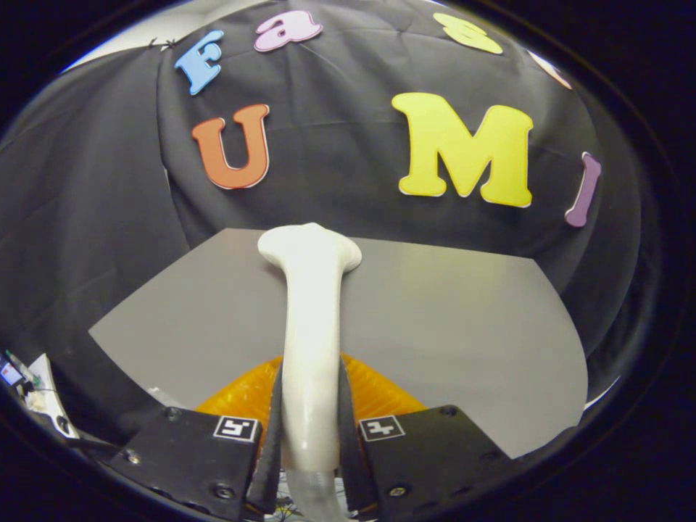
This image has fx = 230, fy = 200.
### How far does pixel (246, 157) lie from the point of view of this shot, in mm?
519mm

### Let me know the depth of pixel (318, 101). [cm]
41.4cm

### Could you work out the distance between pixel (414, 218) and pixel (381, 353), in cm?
47.2cm

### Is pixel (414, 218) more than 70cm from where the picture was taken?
no

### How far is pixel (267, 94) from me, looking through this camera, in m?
0.404m

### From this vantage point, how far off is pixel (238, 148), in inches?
19.9in

